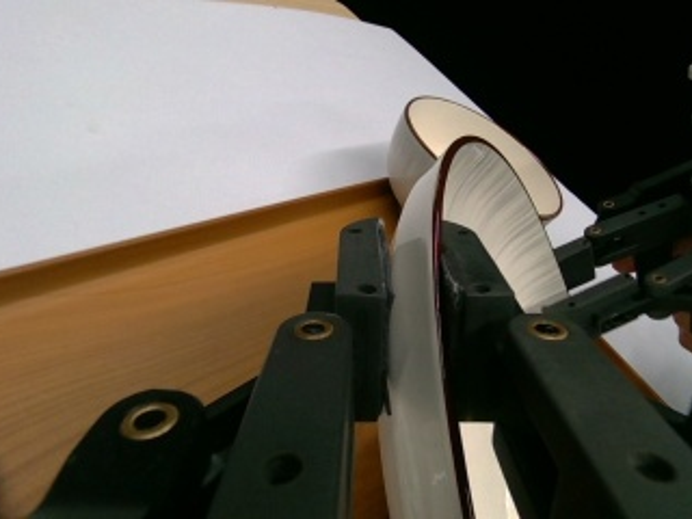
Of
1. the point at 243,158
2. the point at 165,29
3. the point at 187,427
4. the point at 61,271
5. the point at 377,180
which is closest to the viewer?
the point at 187,427

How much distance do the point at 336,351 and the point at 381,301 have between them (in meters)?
0.016

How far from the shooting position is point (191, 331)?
7.84 inches

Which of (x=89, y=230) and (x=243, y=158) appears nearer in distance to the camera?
(x=89, y=230)

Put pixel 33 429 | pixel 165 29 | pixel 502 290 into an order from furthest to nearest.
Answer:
1. pixel 165 29
2. pixel 33 429
3. pixel 502 290

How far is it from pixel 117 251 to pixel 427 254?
15.5cm

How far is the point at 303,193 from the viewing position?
0.296m

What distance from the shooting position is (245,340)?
8.14 inches

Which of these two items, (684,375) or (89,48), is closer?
(89,48)

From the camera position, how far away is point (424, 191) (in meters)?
0.109

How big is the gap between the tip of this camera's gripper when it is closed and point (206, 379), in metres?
0.115

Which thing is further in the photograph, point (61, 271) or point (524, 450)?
point (61, 271)

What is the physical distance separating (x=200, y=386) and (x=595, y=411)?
0.160 m

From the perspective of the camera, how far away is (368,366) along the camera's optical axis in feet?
0.274

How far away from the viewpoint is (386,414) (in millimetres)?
90

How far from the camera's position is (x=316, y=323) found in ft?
0.251

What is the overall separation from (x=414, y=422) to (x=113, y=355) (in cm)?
13.9

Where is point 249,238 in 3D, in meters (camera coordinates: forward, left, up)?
(0.246, 0.049, 0.011)

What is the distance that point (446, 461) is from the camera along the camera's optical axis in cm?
7.4

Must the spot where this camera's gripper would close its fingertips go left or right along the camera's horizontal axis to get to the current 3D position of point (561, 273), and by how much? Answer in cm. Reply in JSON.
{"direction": "right", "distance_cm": 8.0}

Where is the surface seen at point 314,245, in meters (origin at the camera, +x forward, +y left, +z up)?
(0.264, 0.017, 0.008)

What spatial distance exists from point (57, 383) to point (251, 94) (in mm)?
241

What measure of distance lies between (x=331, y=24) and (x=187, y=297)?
0.393m

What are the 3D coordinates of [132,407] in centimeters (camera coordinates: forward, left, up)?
(6.2, 2.8, -1.9)

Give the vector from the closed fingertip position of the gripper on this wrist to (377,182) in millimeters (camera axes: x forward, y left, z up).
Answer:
(206, -5, 54)

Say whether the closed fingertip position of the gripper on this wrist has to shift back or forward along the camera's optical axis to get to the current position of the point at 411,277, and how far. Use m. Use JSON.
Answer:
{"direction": "back", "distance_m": 0.018}

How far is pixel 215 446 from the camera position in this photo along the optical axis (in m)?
0.067
